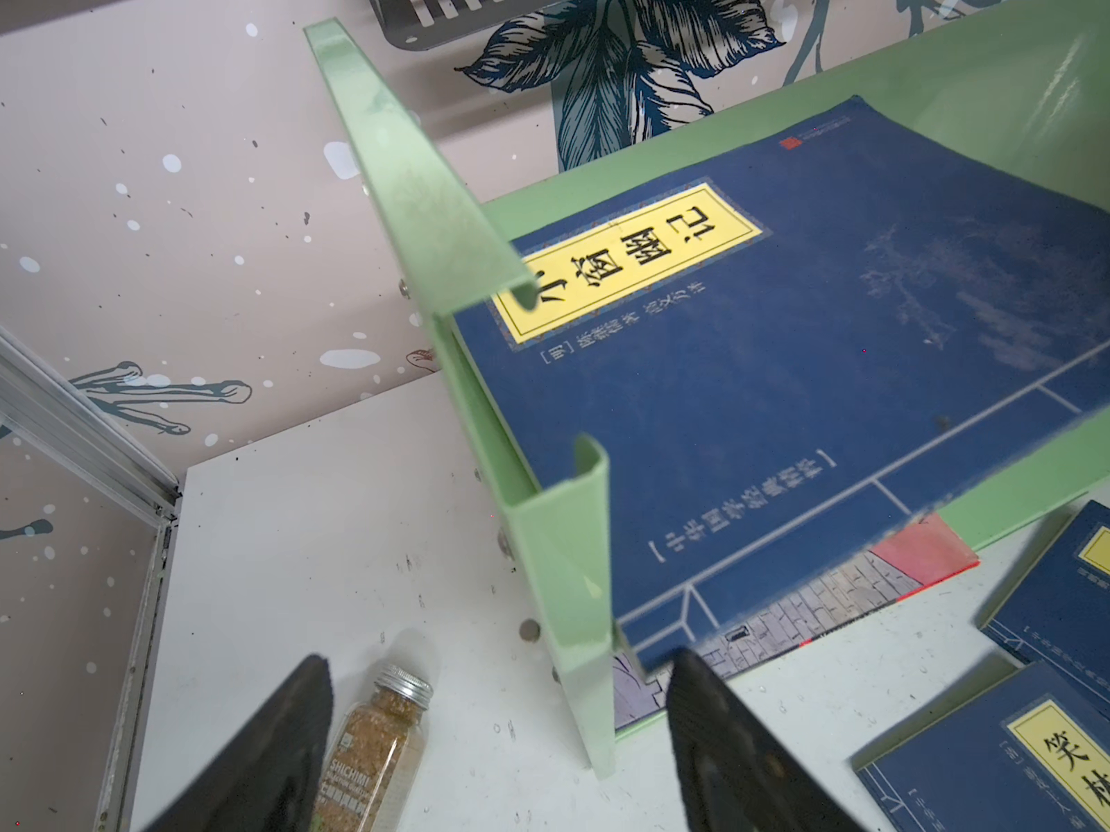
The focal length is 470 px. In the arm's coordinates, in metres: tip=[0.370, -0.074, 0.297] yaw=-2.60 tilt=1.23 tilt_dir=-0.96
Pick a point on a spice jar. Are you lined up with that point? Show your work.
Spice jar: at (381, 749)
Spot straight below the gripper: (578, 812)
Gap right in the image ≈ -0.118 m
Gap up in the image ≈ 0.029 m
Image right, in the arm's axes = (cos(yaw), sin(yaw)) = (cos(-2.60), sin(-2.60)) = (-0.857, -0.516)
Image up, in the arm's axes = (-sin(yaw), cos(yaw)) = (0.516, -0.857)
Move = gap right * image right + gap up * image up = -0.118 * (-0.857, -0.516) + 0.029 * (0.516, -0.857) = (0.116, 0.036) m
Target = tip + move = (0.370, -0.074) + (0.116, 0.036) = (0.486, -0.038) m
Distance to move = sqrt(0.116^2 + 0.036^2) = 0.121 m
Lined up (within 0.02 m)? 0.121 >= 0.02, so no
